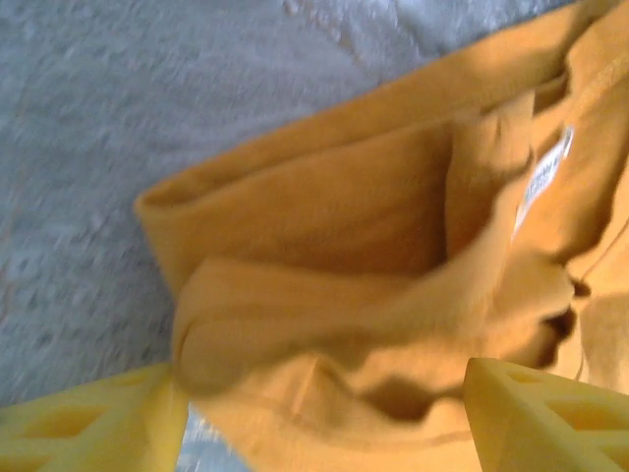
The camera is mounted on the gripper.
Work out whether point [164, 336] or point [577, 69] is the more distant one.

point [577, 69]

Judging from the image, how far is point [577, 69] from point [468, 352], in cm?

Best guess: 10.1 cm.

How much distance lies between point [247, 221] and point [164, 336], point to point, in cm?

Looks like 3.7 cm.

